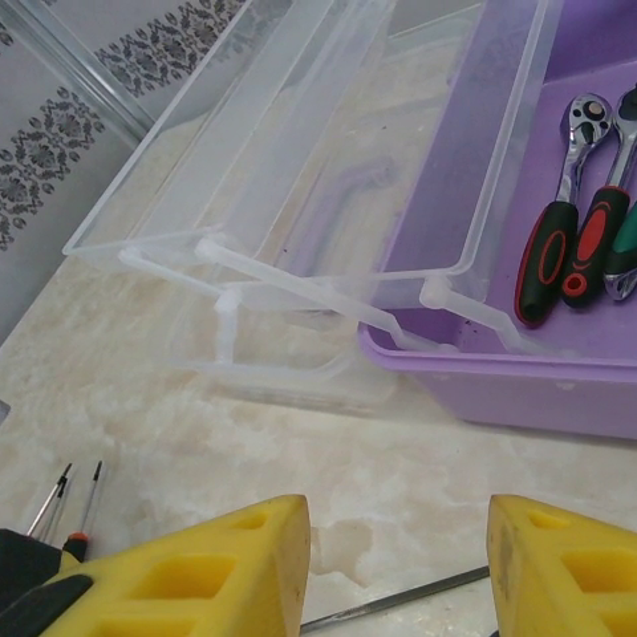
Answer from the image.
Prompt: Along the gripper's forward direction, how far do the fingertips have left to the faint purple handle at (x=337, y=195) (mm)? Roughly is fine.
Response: 340 mm

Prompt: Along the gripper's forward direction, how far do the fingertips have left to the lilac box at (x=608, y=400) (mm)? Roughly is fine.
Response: 75 mm

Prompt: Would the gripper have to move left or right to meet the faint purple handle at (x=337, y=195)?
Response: left

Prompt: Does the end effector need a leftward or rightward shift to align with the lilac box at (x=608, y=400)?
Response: right

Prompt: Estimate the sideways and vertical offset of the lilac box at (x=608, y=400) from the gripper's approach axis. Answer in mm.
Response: right 70 mm, down 25 mm

